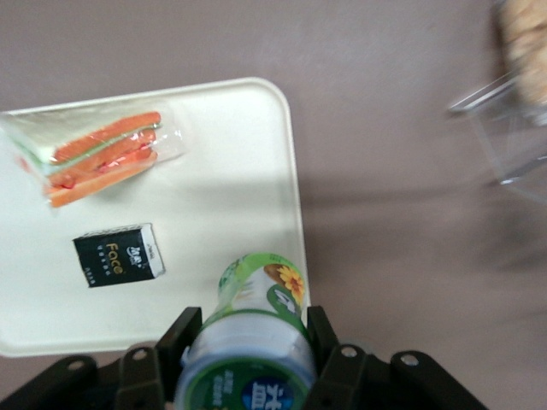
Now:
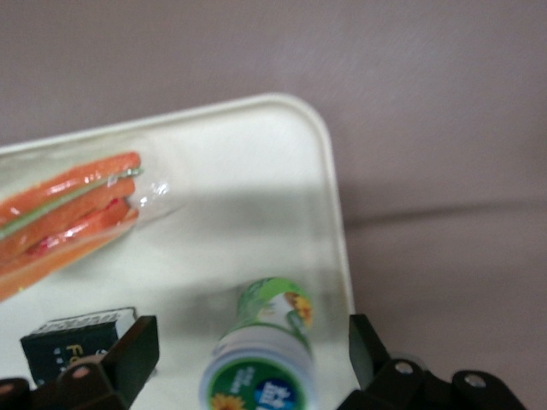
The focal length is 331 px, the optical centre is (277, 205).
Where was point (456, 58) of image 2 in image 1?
[374, 60]
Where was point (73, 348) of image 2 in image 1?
[111, 246]
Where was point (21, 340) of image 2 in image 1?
[73, 240]
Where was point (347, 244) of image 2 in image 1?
[300, 183]
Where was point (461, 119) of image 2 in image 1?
[377, 101]
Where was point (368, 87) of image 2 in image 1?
[317, 76]
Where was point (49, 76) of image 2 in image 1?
[97, 55]
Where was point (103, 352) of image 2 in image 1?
[132, 249]
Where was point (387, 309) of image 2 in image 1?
[325, 229]
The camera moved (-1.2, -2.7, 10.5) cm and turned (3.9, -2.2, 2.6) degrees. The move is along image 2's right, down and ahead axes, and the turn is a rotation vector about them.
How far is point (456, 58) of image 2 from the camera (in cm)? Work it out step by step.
Same point in image 1: (374, 60)
Lens distortion: small
Corrected for the turn = (374, 60) rotated by (-3.9, 2.2, -2.6) degrees = (379, 80)
Parallax in x = 379 - 456 = -77 px
Pixels from centre = 379 - 277 = 102 px
Depth = (focal length × move right - pixels from centre × move ahead) / parallax = (331 × (-1.2) - 102 × 10.5) / (-77) = (-397.2 - 1071) / (-77) = -1468.2 / (-77) = 19.1 cm
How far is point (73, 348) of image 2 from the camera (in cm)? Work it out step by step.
Same point in image 1: (111, 246)
Lens distortion: small
Corrected for the turn = (111, 246) rotated by (-3.9, 2.2, -2.6) degrees = (127, 275)
Parallax in y = 275 - 348 = -73 px
Pixels from centre = 275 - 205 = 70 px
Depth = (focal length × move down - pixels from centre × move ahead) / parallax = (331 × (-2.7) - 70 × 10.5) / (-73) = (-893.7 - 735) / (-73) = -1628.7 / (-73) = 22.3 cm
